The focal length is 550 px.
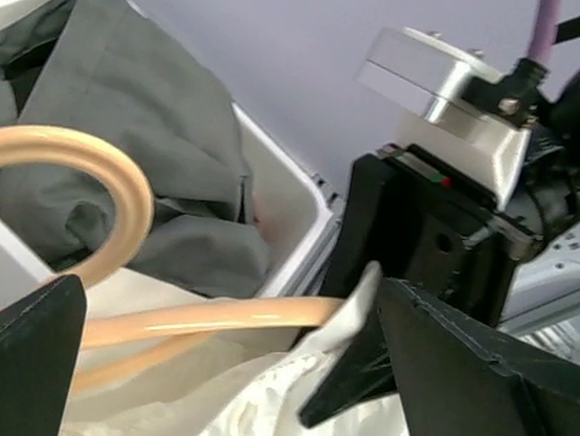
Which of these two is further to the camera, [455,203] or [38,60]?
[38,60]

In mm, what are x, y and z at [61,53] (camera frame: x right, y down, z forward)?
(-194, -139, 452)

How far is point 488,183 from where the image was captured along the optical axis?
230mm

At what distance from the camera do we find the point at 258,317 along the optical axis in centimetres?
21.8

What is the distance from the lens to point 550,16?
0.677 feet

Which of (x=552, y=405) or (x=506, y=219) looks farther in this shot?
(x=506, y=219)

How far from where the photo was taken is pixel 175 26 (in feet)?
2.906

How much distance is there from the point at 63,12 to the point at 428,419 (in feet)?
1.714

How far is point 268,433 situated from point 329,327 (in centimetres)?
6.0

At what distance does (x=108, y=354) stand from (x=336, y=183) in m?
0.722

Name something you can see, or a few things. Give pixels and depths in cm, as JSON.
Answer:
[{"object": "hook", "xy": [21, 154], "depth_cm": 13.5}]

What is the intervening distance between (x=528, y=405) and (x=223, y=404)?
6.39 inches

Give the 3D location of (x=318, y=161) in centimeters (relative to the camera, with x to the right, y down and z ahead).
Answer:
(4.4, -9.2, 90.8)

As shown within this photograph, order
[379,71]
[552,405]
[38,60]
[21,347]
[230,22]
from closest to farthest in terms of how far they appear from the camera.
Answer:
[552,405] → [21,347] → [379,71] → [38,60] → [230,22]

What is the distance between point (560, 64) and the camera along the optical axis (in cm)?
68.5

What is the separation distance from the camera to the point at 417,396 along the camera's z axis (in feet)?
0.418

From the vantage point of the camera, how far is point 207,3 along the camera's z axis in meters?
0.840

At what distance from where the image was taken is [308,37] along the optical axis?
2.633 ft
